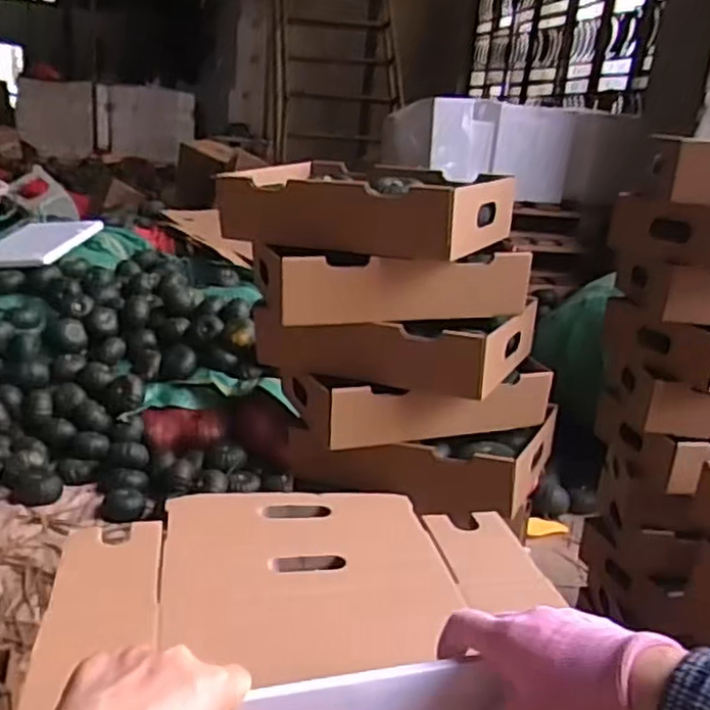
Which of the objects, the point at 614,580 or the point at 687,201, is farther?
the point at 614,580

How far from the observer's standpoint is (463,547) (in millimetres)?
703

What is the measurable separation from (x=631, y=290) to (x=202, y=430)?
3.740 feet

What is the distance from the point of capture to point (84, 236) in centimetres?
247.9

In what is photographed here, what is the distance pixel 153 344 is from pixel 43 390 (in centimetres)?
30.6

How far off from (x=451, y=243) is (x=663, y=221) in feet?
1.355

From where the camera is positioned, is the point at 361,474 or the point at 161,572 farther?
the point at 361,474

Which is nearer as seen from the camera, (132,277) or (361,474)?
(361,474)

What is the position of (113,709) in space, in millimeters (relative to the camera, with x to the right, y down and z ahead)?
(-111, 163, 329)

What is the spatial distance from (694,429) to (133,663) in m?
0.985

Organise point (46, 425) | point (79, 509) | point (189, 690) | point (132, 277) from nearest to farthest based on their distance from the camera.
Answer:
point (189, 690), point (79, 509), point (46, 425), point (132, 277)

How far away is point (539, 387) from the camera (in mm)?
1053

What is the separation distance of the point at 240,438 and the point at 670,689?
1.670 meters

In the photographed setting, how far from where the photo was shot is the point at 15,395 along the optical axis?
1.919m

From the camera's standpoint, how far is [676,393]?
110.0 centimetres

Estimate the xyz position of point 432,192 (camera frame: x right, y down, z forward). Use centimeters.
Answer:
(9.1, -18.9, 88.3)

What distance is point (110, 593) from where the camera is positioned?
59.0cm

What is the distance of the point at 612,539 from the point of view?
129.0 cm

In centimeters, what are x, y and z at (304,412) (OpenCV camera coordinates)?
(-7.1, 8.3, 104.7)

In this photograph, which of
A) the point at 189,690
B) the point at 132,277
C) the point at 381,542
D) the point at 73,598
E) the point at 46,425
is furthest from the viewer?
the point at 132,277

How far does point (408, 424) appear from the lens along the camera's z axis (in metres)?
0.990

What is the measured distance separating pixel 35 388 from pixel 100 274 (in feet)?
1.528

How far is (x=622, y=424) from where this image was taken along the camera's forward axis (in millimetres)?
1235
